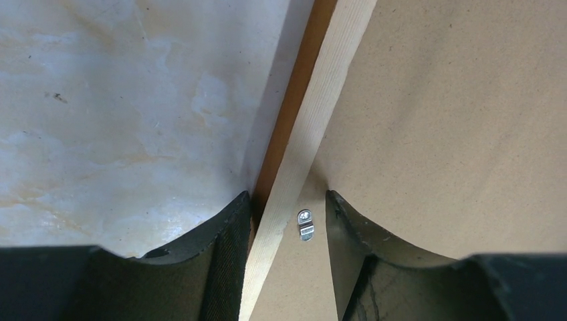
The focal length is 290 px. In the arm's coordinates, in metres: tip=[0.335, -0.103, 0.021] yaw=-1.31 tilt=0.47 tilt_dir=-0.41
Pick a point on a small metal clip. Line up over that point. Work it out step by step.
Small metal clip: at (303, 217)
Where the gripper would land: (288, 198)
Gap right in the picture ≈ 0.011 m
Gap up in the picture ≈ -0.018 m
Picture right, in the arm's axes = (cos(yaw), sin(yaw)) = (cos(-1.31), sin(-1.31)) = (0.258, -0.966)
Picture up, in the arm's axes = (-sin(yaw), cos(yaw)) = (0.966, 0.258)
Move = gap right * picture right + gap up * picture up = 0.011 * (0.258, -0.966) + (-0.018) * (0.966, 0.258) = (-0.015, -0.015) m
Goal = tip + move = (0.335, -0.103) + (-0.015, -0.015) = (0.320, -0.118) m
Distance to move = sqrt((-0.015)^2 + (-0.015)^2) = 0.021 m
Lined up to begin with (within 0.02 m)? 0.021 >= 0.02, so no
